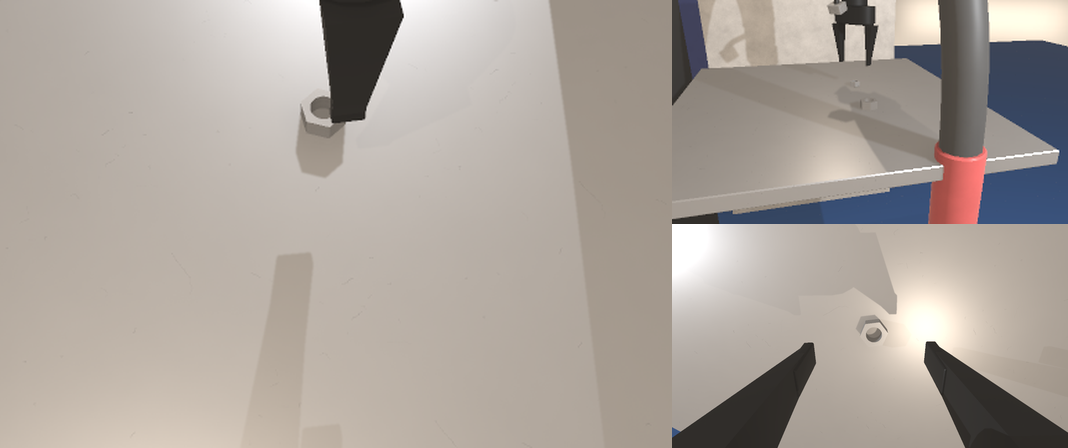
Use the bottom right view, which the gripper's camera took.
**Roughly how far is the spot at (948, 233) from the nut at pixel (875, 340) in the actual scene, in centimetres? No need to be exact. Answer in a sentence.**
The segment joining the spot at (948, 233) and the nut at pixel (875, 340) has a length of 12 cm.

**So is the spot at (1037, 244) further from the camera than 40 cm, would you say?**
No

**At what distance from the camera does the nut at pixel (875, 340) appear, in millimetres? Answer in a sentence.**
In camera coordinates, the nut at pixel (875, 340) has a depth of 219 mm.

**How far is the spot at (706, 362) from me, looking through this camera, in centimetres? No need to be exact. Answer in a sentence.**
The z-distance from the camera to the spot at (706, 362) is 24 cm.

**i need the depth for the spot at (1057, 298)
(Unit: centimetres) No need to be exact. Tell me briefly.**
The spot at (1057, 298) sits 21 cm from the camera.

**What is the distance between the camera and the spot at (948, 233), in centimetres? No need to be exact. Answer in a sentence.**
In camera coordinates, the spot at (948, 233) has a depth of 19 cm.

